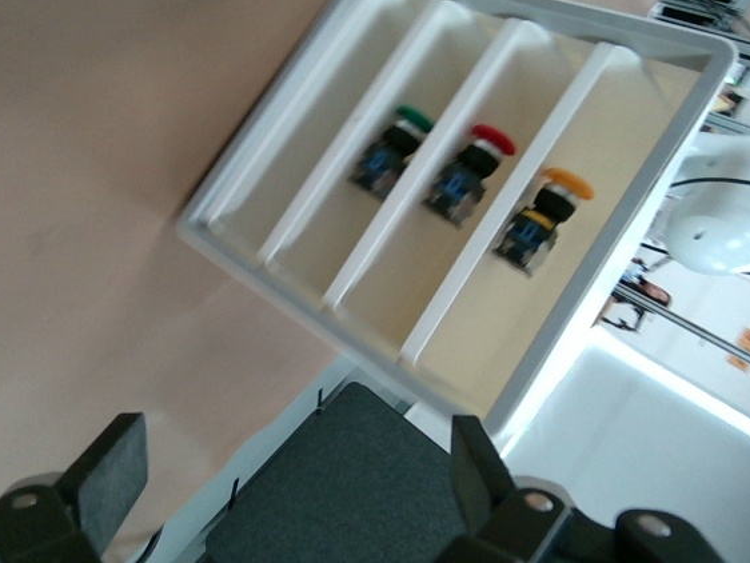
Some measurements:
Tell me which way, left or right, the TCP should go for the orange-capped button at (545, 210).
That's right.
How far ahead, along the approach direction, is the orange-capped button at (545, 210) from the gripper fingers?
8.6 inches.
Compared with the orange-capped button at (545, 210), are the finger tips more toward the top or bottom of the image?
The finger tips are closer to the bottom edge than the orange-capped button at (545, 210).
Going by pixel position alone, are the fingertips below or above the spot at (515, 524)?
In the shot, the fingertips are above the spot at (515, 524).
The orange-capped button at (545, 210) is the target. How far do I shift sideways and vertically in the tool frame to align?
Move the gripper 6.5 inches right and 2.8 inches up.
